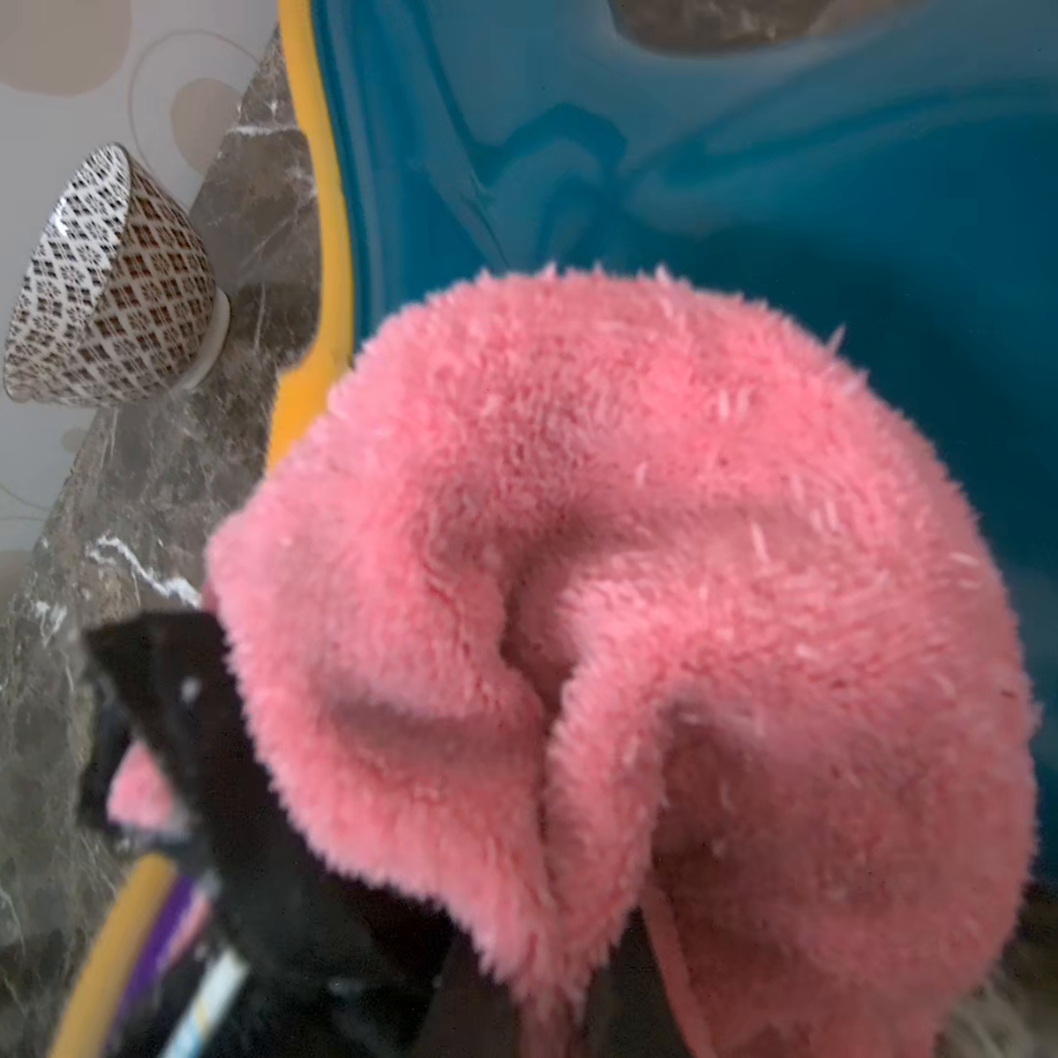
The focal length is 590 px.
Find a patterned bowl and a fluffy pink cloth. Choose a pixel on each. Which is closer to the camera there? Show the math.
Patterned bowl: at (110, 284), depth: about 22.8 cm
Fluffy pink cloth: at (622, 549), depth: about 7.8 cm
Compare the depths: 7.8 < 22.8
Answer: fluffy pink cloth
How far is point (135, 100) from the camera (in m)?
0.36
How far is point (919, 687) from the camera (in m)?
0.07
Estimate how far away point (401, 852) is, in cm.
6.7
